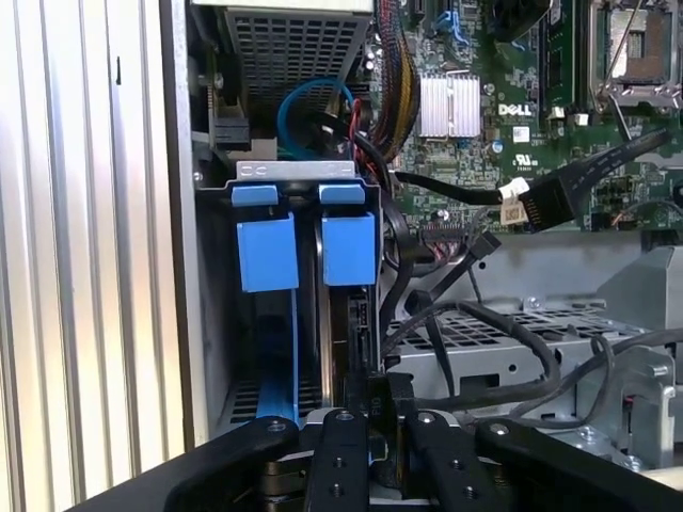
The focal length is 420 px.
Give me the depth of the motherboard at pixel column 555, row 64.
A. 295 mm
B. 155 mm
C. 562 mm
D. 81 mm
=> A.
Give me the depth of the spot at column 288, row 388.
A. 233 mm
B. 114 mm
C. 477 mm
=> A.
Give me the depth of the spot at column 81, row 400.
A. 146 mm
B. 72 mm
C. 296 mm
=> C.
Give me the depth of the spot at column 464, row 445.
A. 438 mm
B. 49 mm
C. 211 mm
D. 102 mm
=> D.
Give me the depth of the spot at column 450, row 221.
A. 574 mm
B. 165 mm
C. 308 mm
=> C.
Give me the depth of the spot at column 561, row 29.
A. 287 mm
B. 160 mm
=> A.
